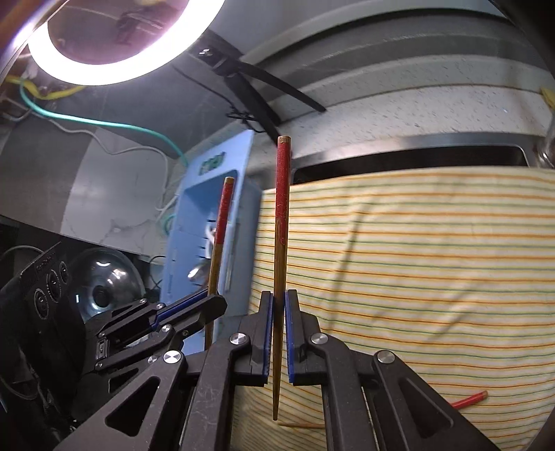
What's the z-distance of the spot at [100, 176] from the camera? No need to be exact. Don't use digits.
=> thirty-eight centimetres
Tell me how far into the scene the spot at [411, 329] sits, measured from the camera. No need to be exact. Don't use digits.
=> fourteen centimetres
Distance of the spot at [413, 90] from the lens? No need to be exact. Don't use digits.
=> twenty centimetres
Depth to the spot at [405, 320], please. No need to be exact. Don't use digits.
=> fifteen centimetres
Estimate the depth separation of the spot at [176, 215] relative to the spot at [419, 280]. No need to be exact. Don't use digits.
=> twenty centimetres
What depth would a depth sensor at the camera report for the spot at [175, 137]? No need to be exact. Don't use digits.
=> forty-four centimetres
